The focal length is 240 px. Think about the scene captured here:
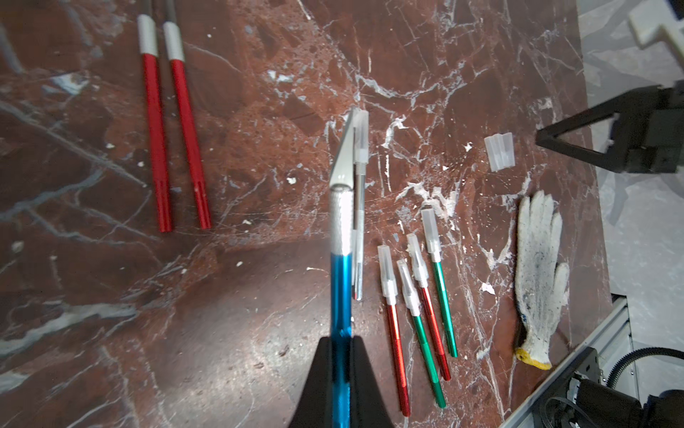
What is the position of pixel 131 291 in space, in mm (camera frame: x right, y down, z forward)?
(-114, 40, 131)

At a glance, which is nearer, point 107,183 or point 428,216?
point 107,183

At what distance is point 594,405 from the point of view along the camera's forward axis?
1.062 ft

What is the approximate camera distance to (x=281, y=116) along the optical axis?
0.577ft

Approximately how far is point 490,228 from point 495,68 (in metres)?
0.201

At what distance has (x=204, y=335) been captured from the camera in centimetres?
14.6

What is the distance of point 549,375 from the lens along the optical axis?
34.2 cm

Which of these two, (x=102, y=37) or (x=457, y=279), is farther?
(x=457, y=279)

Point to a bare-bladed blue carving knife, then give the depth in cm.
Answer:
(341, 289), 8.1 cm

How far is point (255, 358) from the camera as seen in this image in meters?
0.159

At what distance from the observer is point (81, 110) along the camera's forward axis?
125 mm

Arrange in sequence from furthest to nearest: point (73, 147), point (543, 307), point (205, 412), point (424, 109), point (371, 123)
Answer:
point (543, 307), point (424, 109), point (371, 123), point (205, 412), point (73, 147)

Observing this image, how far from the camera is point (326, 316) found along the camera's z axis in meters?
0.183

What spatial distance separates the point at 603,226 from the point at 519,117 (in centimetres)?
39.4

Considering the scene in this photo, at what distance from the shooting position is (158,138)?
0.443ft

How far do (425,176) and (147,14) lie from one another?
9.34 inches

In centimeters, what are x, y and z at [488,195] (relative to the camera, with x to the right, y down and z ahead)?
(18.3, -2.0, 29.5)

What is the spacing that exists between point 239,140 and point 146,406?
15.3 centimetres
